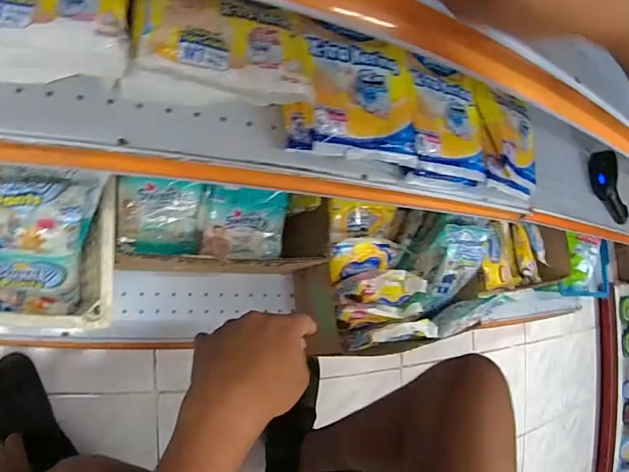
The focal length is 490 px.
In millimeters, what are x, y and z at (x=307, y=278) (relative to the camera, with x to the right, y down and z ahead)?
(-11, 66, 760)

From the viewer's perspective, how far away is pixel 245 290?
0.751 metres

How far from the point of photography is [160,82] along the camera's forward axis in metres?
0.367

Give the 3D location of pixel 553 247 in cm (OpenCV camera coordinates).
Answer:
(61.0, 3.0, 113.0)

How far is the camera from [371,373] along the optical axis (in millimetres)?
1085

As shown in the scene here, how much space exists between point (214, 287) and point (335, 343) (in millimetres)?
201

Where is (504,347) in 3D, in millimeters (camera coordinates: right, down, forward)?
(612, 345, 1437)

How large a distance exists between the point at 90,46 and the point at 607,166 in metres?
0.935

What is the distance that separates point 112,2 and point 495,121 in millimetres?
464

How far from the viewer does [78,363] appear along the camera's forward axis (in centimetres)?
118.0

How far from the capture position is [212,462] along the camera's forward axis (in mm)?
262

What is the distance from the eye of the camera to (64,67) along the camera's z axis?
1.011ft

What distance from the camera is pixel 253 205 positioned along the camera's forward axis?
2.245 feet

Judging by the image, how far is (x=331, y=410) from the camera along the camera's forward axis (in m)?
0.959

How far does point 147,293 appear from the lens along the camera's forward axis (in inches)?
25.98
